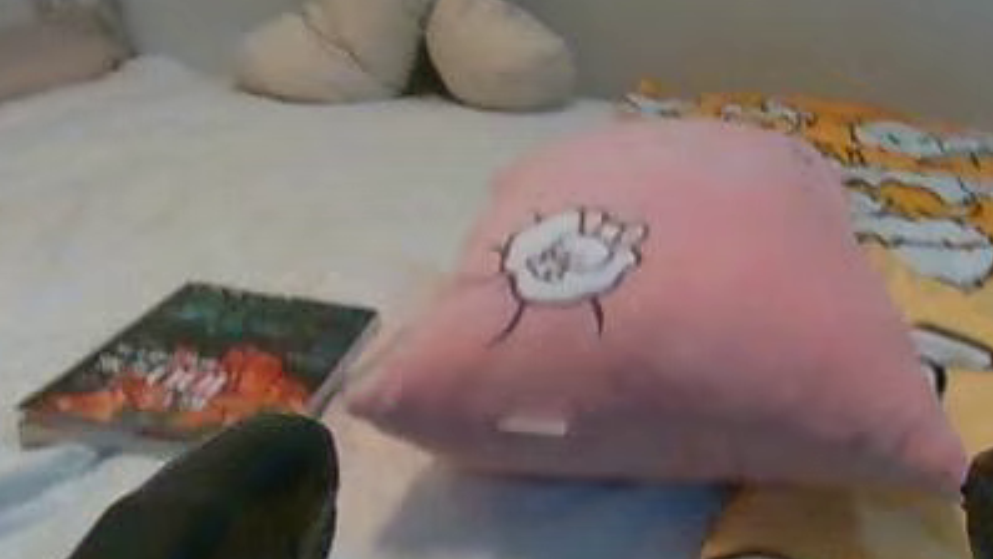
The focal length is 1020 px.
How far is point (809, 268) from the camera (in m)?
0.448
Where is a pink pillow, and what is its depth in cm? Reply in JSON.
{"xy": [664, 305], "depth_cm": 42.0}
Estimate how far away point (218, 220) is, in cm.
87.2
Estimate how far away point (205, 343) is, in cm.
62.8
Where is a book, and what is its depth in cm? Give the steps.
Position in the image: (215, 355)
Edge pixels: (18, 411), (375, 317)
Apparent size = √((375 - 18)² + (411 - 317)²) = 369 px
Real size ≈ 22.3 cm
Distance = focal length × real size / apparent size = 1020 × 22.3 / 369 = 61.6 cm
